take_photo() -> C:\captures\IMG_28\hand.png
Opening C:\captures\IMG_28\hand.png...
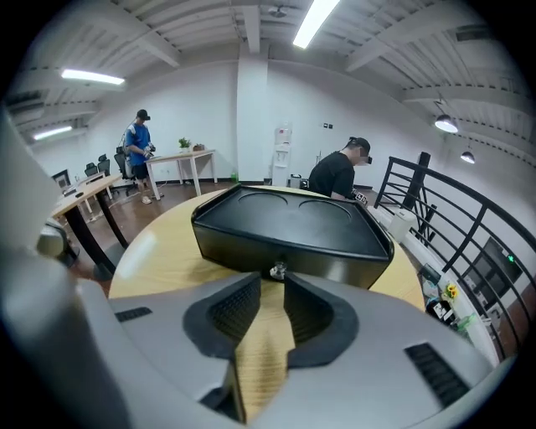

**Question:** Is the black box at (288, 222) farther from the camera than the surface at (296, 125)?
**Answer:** Nope.

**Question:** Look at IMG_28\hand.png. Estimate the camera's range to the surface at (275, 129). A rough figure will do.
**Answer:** 223 centimeters.

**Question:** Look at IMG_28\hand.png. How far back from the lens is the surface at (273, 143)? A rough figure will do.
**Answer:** 237 centimeters.

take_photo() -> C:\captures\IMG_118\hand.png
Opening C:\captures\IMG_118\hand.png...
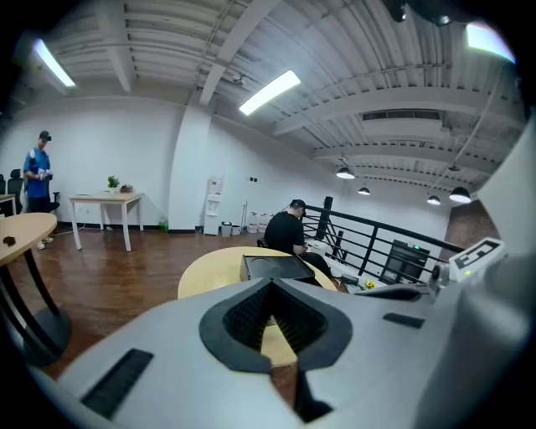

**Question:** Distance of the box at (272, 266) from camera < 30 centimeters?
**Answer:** Nope.

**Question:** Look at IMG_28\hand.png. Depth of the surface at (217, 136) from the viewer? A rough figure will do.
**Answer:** 227 centimeters.

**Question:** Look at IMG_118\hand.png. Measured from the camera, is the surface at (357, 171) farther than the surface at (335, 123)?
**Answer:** Yep.

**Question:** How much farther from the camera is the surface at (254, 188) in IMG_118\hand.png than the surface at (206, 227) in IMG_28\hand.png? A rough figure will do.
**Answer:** 305 centimeters.

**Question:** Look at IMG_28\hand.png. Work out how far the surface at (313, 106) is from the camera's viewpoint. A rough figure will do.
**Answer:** 199 centimeters.

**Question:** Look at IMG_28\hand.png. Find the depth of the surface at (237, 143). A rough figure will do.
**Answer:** 222 centimeters.

